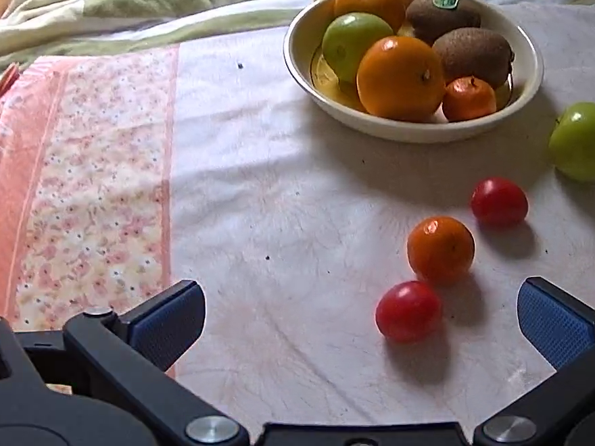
[request] If the camera may only move in a straight line, which of the smaller kiwi at (479,53) or the tomato at (408,313) is the shorter trip to bump?
a. the smaller kiwi b. the tomato
[reply] b
[request] Lowering the maximum range of a depth filter until one of the smaller kiwi at (479,53) or the tomato at (408,313) is dropped, which goes first?
a. the smaller kiwi b. the tomato
[reply] a
[request] Using the usual image convention with the origin at the top-left corner, which has a smaller row index: the smaller kiwi at (479,53) or the tomato at (408,313)?
a. the tomato b. the smaller kiwi
[reply] b
[request] Suppose a haze effect is added that grows stronger toward the top of the picture; which of the tomato at (408,313) or the smaller kiwi at (479,53) looks hazier?
a. the tomato b. the smaller kiwi
[reply] b
